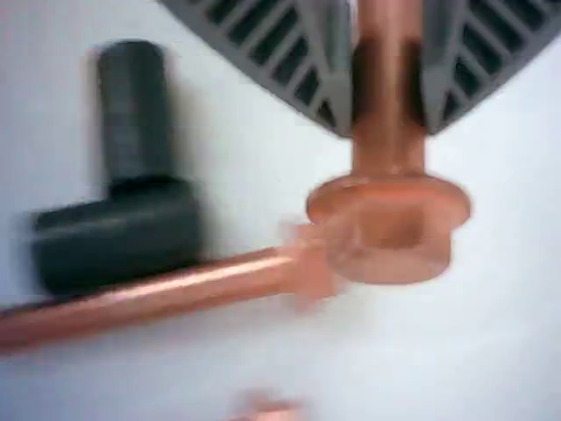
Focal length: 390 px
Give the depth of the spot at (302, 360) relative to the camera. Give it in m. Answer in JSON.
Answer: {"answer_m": 0.231}
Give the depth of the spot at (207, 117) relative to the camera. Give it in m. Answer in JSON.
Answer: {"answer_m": 0.200}
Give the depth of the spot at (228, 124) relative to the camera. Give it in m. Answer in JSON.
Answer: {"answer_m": 0.199}
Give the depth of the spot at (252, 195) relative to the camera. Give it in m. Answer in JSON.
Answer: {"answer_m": 0.206}
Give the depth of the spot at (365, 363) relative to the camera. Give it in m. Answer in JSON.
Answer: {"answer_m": 0.230}
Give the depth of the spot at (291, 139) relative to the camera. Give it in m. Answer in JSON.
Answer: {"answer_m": 0.198}
